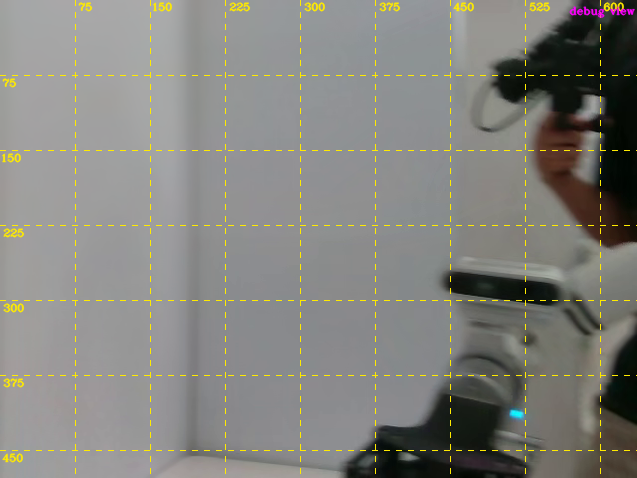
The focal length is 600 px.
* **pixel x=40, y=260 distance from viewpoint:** 57 centimetres
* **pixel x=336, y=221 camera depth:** 84 centimetres
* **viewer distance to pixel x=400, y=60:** 81 centimetres
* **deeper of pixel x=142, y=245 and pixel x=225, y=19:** pixel x=225, y=19
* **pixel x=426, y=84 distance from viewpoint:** 80 centimetres
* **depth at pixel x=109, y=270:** 68 centimetres
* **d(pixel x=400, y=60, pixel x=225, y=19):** 27 centimetres
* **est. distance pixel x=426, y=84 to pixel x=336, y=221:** 22 centimetres
